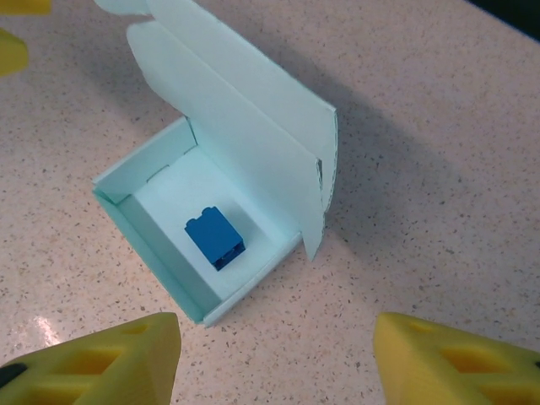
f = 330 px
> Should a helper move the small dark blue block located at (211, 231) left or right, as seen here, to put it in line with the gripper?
right
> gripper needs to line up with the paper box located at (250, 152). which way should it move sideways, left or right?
left
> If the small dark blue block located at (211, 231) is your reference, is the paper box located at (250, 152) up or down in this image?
up
